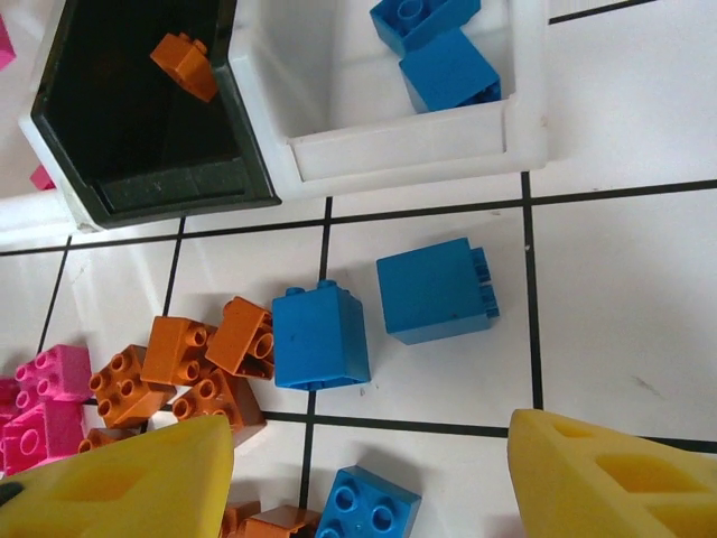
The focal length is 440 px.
Carrying the long blue lego @ (446,73) to the orange brick @ (128,400) means a horizontal move to the left in the frame.
Horizontally in the image, the orange brick @ (128,400) is, relative to the blue brick @ (366,507), to the left.
The vertical direction in the image that takes the gripper away from the long blue lego @ (446,73) is down.
Vertical direction in the photo, the blue brick @ (366,507) to the orange brick @ (128,400): up.
